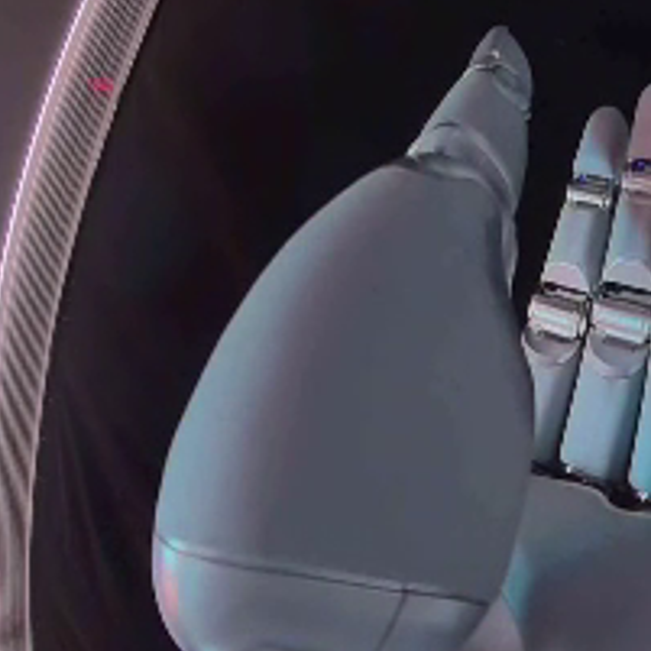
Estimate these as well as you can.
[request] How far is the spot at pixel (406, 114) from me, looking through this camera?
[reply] 23.5 inches
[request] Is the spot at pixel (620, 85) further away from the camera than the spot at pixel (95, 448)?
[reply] No
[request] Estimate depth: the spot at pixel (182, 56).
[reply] 39.6 inches
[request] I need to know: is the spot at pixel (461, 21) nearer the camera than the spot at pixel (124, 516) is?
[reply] Yes
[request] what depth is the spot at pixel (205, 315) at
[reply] 31.7 inches
